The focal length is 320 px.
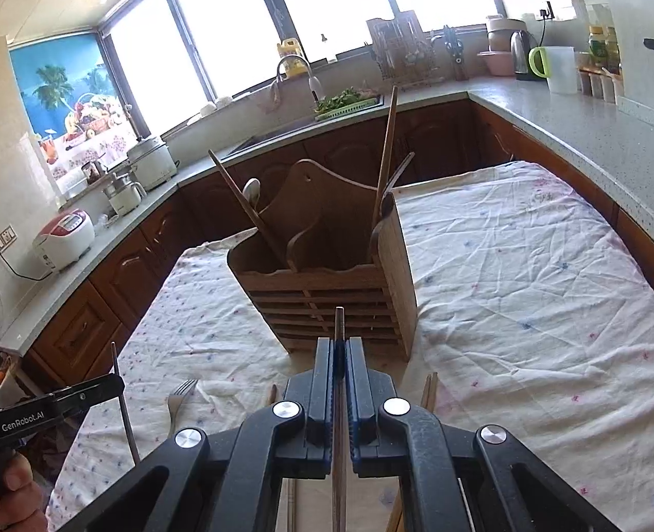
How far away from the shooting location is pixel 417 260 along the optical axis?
403 mm

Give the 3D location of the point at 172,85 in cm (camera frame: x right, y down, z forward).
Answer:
(-113.7, -130.9, 184.0)

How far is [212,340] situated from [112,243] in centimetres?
98.9

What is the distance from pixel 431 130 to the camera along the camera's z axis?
113.4cm

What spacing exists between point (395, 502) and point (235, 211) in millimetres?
1506

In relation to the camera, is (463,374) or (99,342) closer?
(463,374)

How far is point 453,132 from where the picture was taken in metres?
1.117

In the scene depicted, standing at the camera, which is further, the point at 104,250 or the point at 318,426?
the point at 104,250

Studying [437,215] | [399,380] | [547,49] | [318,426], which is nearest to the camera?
[318,426]

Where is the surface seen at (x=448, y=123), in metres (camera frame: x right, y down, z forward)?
(0.477, -0.562, 1.102)

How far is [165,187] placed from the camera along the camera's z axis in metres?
1.541

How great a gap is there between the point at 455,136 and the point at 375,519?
1276 millimetres

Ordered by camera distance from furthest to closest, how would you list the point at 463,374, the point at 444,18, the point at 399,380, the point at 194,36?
the point at 194,36 → the point at 444,18 → the point at 399,380 → the point at 463,374

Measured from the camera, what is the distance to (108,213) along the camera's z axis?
150.8 cm

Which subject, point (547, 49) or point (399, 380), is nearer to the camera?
point (399, 380)

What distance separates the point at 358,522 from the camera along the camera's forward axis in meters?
0.178

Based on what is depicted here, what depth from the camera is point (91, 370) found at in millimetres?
875

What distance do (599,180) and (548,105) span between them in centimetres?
46.0

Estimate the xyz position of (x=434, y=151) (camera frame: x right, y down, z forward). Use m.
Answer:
(0.439, -0.468, 1.185)

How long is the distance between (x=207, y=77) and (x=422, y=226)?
207.0 cm

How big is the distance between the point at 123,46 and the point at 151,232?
1.771m

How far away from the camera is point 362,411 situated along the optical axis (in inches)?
2.92

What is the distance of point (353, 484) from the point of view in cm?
20.7
